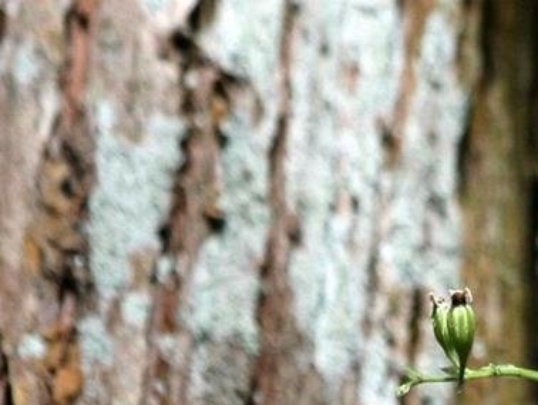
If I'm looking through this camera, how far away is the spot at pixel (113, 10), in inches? Around 18.7 in
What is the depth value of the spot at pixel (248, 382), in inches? Around 18.4 in
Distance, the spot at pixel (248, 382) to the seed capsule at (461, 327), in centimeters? Around 11.5 cm
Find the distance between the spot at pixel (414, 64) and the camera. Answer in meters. Around 0.531 m
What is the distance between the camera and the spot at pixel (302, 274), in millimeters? Around 484 mm
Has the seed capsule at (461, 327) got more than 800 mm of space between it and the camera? No
